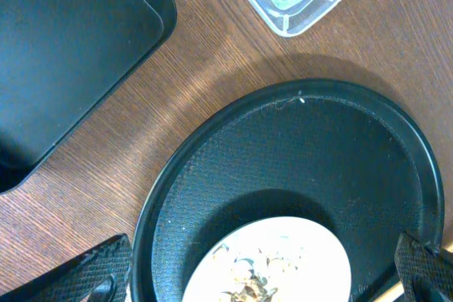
tip-to-shallow black rectangular tray at pixel (75, 44) offset	0.148 meters to the left, 0.054 meters up, 0.152 meters forward
